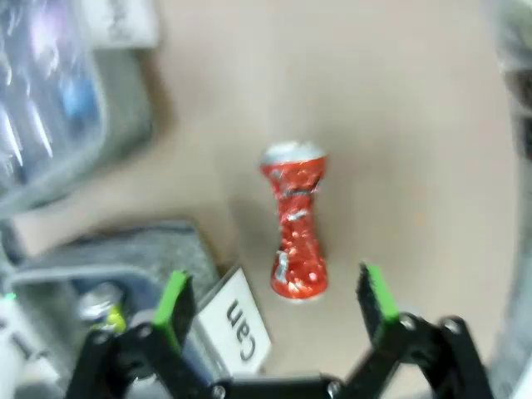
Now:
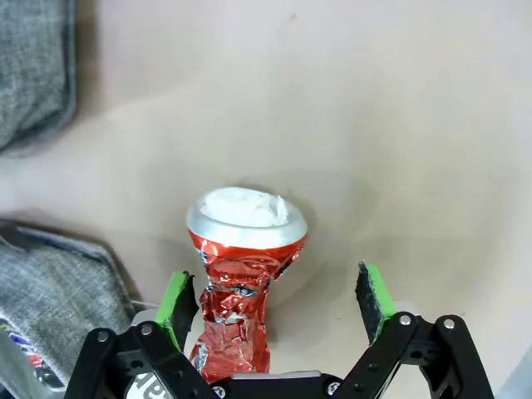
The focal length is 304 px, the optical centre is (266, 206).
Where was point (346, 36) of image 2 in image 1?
[319, 49]
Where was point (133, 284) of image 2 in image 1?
[214, 246]
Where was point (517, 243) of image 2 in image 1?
[461, 141]
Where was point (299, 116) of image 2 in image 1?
[305, 99]
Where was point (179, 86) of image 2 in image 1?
[231, 96]
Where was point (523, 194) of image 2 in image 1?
[451, 109]
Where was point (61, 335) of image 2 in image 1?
hidden
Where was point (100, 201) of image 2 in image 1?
[182, 187]
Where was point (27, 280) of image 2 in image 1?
[140, 248]
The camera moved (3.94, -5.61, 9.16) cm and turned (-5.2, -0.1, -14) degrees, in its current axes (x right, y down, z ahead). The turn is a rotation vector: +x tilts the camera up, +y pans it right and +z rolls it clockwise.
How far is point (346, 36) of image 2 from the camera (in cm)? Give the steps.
In image 1: (319, 49)
Lens distortion: too large to triangulate
Depth ≈ 11.5 cm
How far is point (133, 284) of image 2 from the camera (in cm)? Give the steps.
In image 1: (214, 246)
Lens distortion: too large to triangulate
Depth ≈ 19.9 cm
